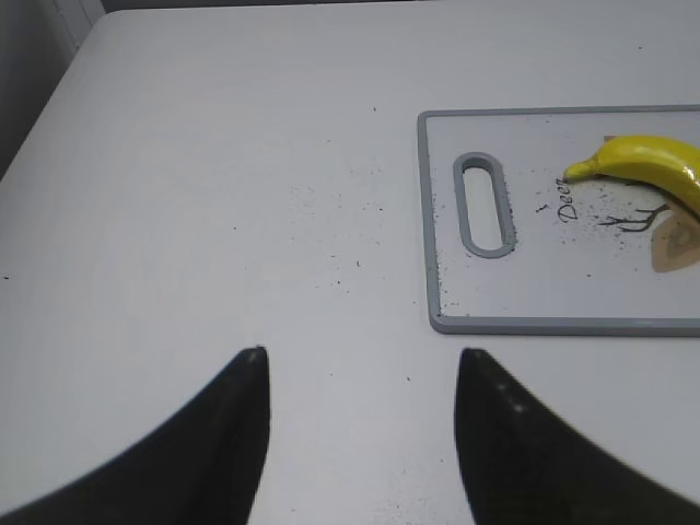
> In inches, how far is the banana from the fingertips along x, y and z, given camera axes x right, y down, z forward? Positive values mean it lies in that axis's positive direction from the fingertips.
[9.1, -3.7, 11.3]
